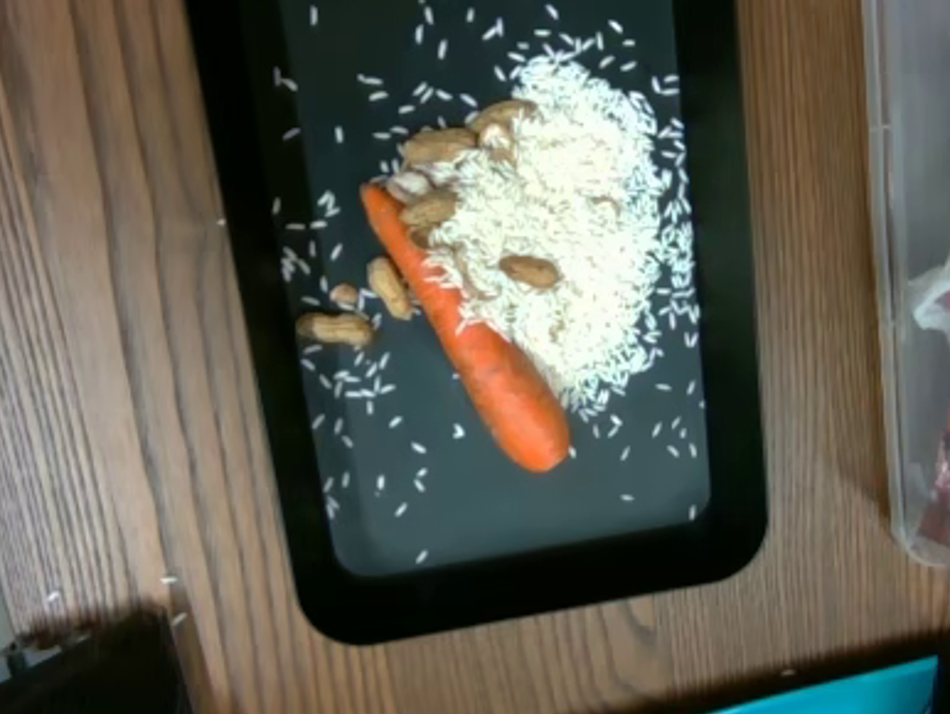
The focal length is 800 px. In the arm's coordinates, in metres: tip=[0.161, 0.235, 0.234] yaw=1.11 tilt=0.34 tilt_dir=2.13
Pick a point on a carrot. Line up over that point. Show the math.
Carrot: pixel (518, 407)
Spot straight below the gripper: (449, 369)
Gap right in the image ≈ 0.025 m
Gap up in the image ≈ -0.013 m
Image right, in the arm's axes = (cos(yaw), sin(yaw)) = (cos(1.11), sin(1.11)) = (0.445, 0.896)
Image up, in the arm's axes = (-sin(yaw), cos(yaw)) = (-0.896, 0.445)
Move = gap right × image right + gap up × image up = 0.025 × (0.445, 0.896) + (-0.013) × (-0.896, 0.445) = (0.023, 0.017) m
New position = tip + move = (0.161, 0.235) + (0.023, 0.017) = (0.184, 0.252) m
Distance to move = √(0.023² + 0.017²) = 0.029 m
Lined up to begin with (within 0.02 m)? 0.029 ≥ 0.02, so no
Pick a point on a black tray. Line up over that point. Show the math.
Black tray: pixel (513, 542)
Spot straight below the gripper: (449, 369)
Gap right in the image ≈ 0.027 m
Gap up in the image ≈ -0.077 m
Image right, in the arm's axes = (cos(yaw), sin(yaw)) = (cos(1.11), sin(1.11)) = (0.445, 0.896)
Image up, in the arm's axes = (-sin(yaw), cos(yaw)) = (-0.896, 0.445)
Move = gap right × image right + gap up × image up = 0.027 × (0.445, 0.896) + (-0.077) × (-0.896, 0.445) = (0.081, -0.010) m
New position = tip + move = (0.161, 0.235) + (0.081, -0.010) = (0.242, 0.225) m
Distance to move = √(0.081² + (-0.010)²) = 0.082 m
Lined up to begin with (within 0.02 m)? 0.082 ≥ 0.02, so no
